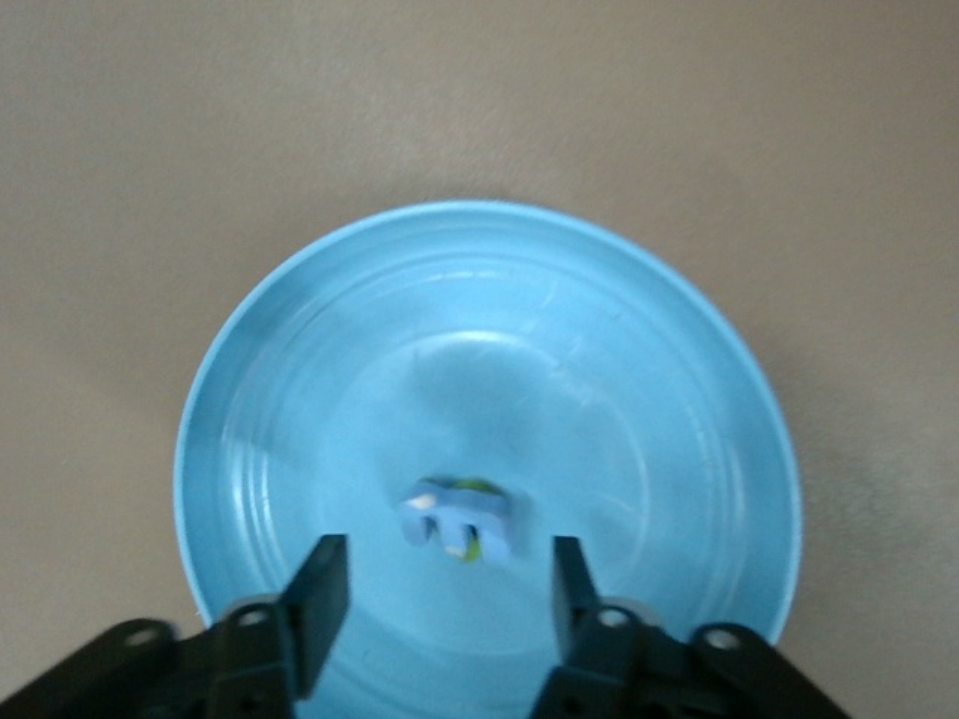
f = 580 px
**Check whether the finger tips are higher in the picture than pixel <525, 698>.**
yes

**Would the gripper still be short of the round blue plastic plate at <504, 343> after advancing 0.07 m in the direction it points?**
no

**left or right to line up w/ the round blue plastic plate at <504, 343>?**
right

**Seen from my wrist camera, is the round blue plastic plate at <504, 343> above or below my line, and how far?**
up by 0.067 m

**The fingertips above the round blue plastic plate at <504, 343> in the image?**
no

